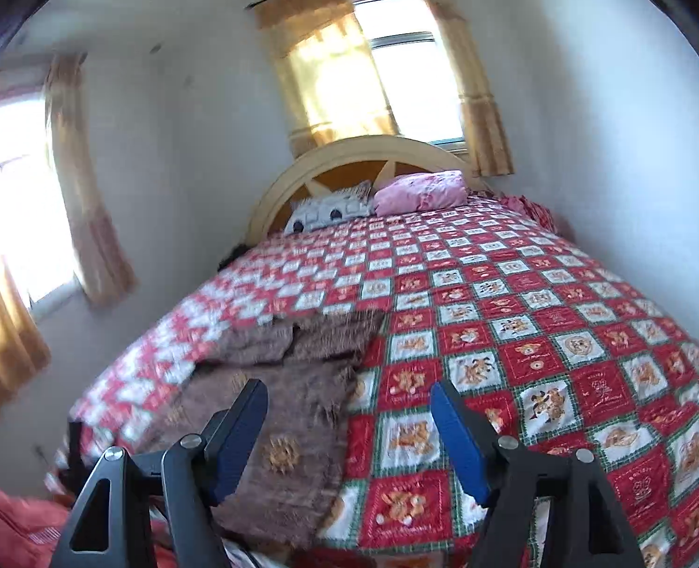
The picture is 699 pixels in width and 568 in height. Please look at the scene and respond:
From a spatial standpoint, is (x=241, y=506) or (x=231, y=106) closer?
(x=241, y=506)

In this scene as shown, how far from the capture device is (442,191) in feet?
4.921

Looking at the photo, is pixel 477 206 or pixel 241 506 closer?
pixel 241 506

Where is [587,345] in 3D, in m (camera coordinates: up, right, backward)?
(-0.089, 0.382, -0.336)

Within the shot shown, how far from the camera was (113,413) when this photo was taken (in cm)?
47.6

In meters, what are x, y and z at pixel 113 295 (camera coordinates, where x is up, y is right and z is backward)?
(-0.036, -1.426, -1.307)

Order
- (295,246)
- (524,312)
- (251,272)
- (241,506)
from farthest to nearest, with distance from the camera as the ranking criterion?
1. (295,246)
2. (251,272)
3. (524,312)
4. (241,506)

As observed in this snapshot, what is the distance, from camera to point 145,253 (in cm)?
167.4

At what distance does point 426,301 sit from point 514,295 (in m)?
0.204

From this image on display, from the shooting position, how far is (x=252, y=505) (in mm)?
262

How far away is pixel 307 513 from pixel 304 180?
2.063 meters

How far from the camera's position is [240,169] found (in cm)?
209.7

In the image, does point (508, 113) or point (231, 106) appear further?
point (231, 106)

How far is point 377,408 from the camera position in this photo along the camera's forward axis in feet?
1.212

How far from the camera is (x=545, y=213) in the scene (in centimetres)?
162.8

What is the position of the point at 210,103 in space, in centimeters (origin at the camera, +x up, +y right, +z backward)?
(157.3, -117.2, -189.8)

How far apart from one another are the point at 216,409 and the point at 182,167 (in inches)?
97.36

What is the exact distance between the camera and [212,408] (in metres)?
0.449

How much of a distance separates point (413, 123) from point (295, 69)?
3.175 ft

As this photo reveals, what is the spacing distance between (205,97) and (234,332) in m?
2.309

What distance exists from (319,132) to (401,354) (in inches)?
74.85

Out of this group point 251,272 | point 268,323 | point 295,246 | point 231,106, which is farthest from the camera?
point 231,106

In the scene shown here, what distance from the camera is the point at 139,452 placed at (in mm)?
360
